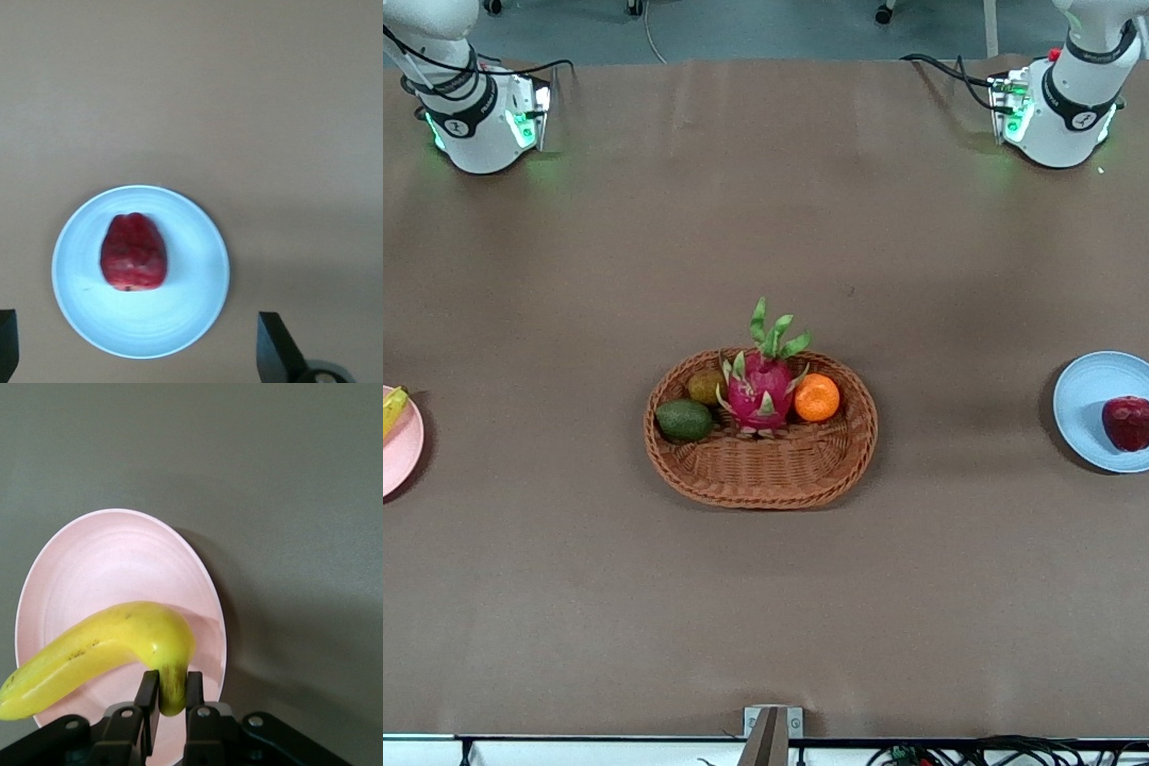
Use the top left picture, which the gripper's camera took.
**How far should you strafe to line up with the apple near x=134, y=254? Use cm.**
left 1.8 centimeters

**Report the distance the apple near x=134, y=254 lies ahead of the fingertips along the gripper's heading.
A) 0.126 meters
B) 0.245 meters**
B) 0.245 meters

